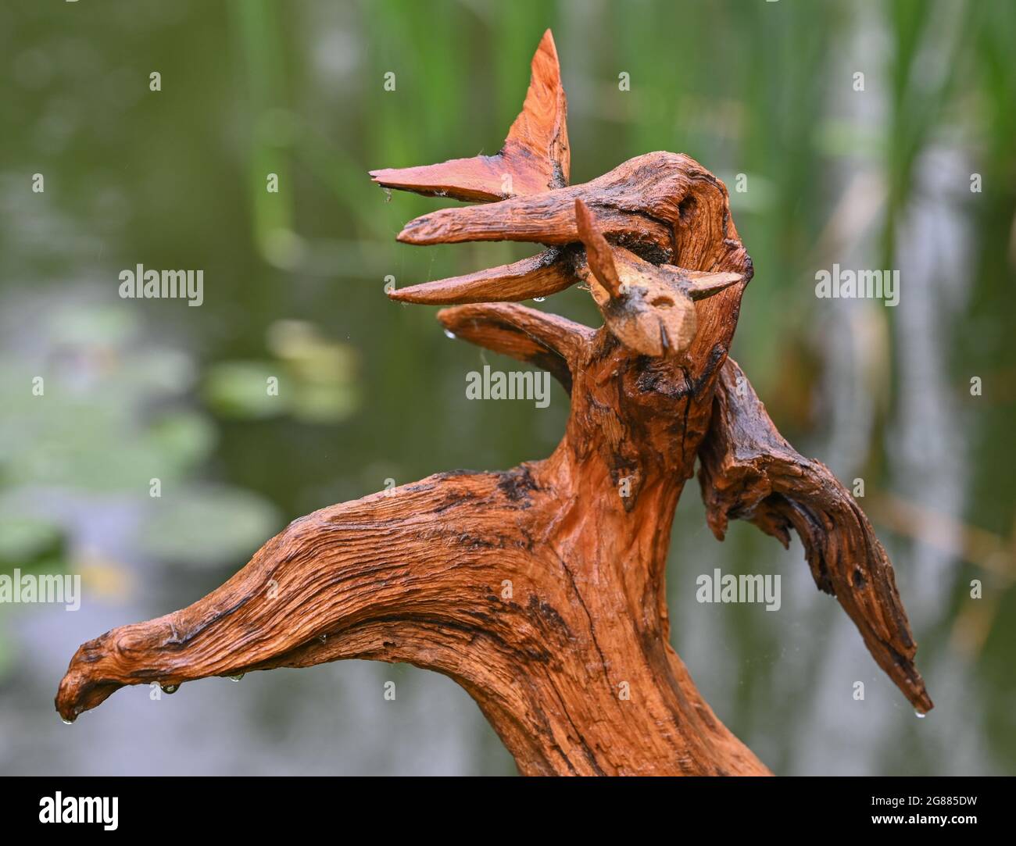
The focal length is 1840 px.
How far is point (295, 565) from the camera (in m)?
0.641
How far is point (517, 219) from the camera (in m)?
0.622
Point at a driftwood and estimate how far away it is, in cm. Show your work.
Pixel: (568, 513)
Endpoints: (74, 714), (745, 251)
Span in the image = √((745 − 74)² + (714 − 251)²) = 815 px
Actual span ≈ 29.0 cm
Depth = focal length × actual span / span in the image = 1840 × 29.0 / 815 = 65.5 cm
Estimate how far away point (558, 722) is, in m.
0.662
